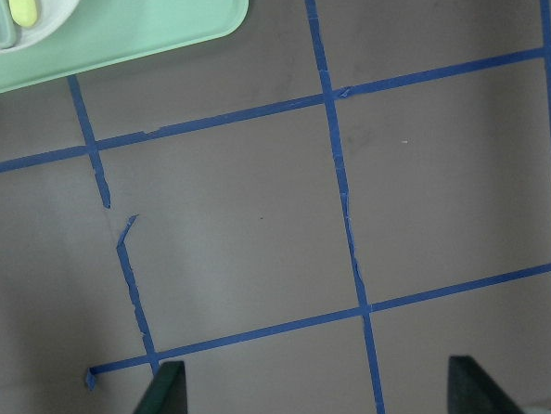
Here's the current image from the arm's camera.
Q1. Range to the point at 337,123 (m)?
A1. I'd estimate 0.447 m.

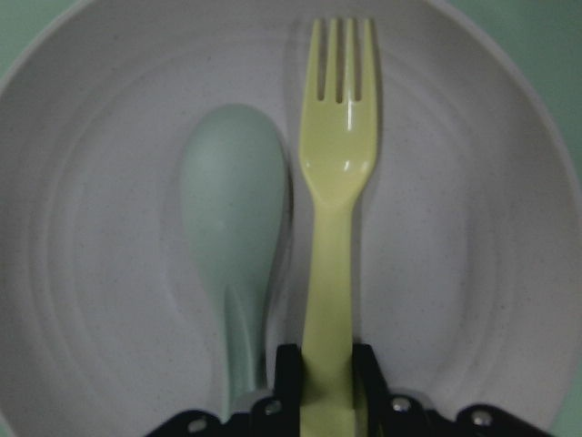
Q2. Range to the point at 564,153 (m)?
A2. I'd estimate 0.114 m.

